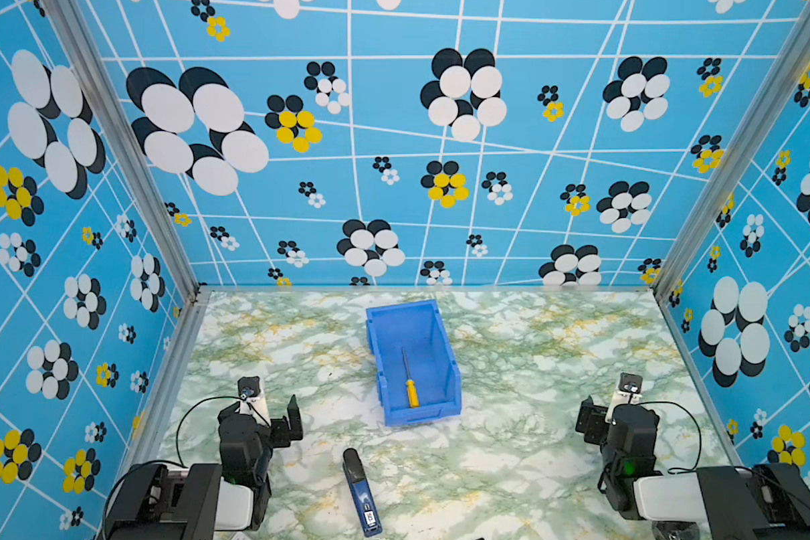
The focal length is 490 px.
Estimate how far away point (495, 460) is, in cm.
94.2
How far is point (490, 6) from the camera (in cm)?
79.8
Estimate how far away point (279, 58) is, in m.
0.85
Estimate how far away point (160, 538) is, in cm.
46.1
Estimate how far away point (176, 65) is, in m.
0.87
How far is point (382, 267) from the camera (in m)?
1.23
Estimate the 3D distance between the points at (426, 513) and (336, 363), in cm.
37.9
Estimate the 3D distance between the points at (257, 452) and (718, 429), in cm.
92.7
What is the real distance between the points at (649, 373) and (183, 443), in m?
0.98
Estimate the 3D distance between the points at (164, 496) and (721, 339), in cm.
108.6
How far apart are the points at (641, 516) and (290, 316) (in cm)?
81.9
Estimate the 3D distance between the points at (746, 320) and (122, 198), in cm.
126.0
